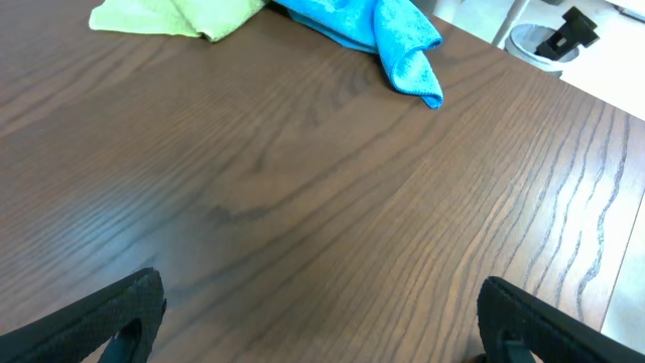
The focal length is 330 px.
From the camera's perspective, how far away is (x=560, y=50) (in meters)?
1.357

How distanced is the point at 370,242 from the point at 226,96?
19.9cm

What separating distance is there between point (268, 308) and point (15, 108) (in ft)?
0.954

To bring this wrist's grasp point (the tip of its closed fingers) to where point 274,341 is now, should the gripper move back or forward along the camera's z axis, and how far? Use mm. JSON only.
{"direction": "forward", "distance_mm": 111}

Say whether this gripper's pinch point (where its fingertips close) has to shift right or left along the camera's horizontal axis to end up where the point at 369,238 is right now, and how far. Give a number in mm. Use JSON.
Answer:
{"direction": "right", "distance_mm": 39}

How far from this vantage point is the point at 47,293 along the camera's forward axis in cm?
20.9

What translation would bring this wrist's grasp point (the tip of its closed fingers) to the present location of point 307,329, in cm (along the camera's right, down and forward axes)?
(-0.7, 6.2, 11.7)

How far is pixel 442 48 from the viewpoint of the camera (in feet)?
1.328

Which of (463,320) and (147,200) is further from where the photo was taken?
(147,200)

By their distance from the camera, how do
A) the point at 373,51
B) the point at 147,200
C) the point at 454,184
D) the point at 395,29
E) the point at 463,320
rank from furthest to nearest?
the point at 373,51 → the point at 395,29 → the point at 454,184 → the point at 147,200 → the point at 463,320

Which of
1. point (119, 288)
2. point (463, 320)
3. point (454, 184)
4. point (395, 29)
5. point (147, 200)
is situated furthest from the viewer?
point (395, 29)

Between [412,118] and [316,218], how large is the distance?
15.2 centimetres

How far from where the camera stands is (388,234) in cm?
25.5

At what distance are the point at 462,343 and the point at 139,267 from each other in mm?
224

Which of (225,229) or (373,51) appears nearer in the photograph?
(225,229)

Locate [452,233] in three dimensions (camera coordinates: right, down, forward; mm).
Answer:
(106, 43, 261)

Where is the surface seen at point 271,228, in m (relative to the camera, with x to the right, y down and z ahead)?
(-0.036, 0.037, 0.249)

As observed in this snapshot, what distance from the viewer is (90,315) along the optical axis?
6.6 centimetres

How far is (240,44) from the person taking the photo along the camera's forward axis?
0.371 meters

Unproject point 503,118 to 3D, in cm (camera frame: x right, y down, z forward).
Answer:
(19.4, -6.5, 34.3)

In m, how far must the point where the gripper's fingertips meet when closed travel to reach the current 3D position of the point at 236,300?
0.142

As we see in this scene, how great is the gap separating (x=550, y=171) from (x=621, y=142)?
0.107 metres

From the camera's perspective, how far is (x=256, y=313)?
0.215 meters

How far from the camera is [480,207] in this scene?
0.277 metres

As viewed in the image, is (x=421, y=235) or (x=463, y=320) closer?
(x=463, y=320)

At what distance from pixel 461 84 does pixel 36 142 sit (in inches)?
16.43

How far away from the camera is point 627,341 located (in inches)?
8.91
